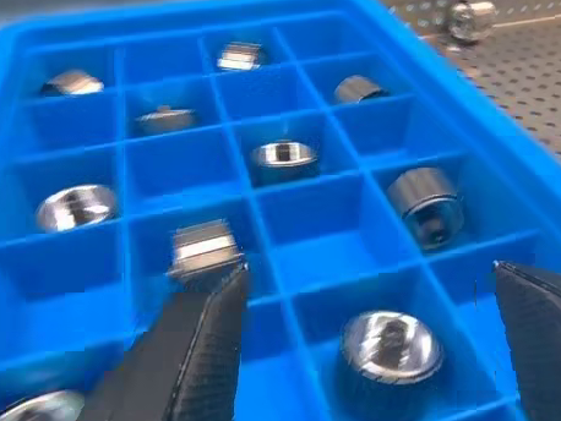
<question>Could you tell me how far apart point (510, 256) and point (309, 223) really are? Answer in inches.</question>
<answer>3.5</answer>
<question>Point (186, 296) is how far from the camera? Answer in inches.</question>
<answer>3.3</answer>
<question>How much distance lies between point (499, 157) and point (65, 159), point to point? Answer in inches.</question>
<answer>7.8</answer>
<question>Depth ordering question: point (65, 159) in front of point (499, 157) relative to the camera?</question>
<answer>no</answer>
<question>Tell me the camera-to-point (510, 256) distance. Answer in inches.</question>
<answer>7.1</answer>
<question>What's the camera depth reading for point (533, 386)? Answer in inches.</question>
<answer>3.2</answer>
